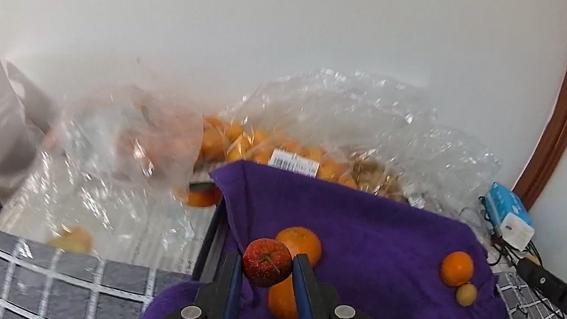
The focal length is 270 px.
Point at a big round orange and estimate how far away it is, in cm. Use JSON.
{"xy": [281, 294], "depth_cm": 17.6}
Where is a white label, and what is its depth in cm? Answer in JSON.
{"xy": [281, 159], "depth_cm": 31.0}
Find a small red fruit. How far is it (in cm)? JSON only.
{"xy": [266, 261], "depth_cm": 11.1}
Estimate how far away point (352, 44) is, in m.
0.323
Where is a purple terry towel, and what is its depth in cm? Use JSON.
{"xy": [385, 249], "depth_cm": 26.8}
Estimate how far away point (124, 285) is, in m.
0.172
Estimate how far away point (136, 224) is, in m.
0.207
